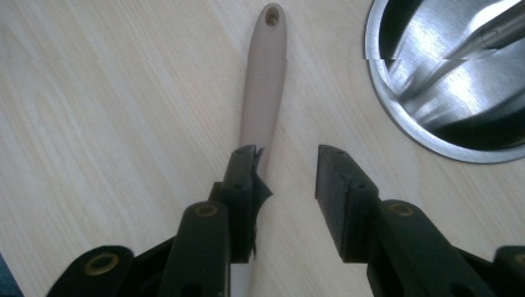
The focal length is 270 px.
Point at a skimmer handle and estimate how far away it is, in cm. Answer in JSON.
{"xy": [263, 79], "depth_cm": 16.4}
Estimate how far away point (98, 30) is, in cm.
17.6
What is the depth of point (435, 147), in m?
0.171
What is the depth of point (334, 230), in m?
0.082
